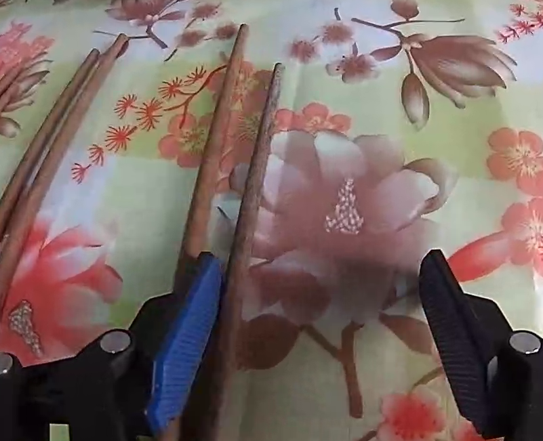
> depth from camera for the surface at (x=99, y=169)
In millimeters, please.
161 mm
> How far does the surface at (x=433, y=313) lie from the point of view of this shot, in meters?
0.104 m
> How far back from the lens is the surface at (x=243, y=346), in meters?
0.122 m
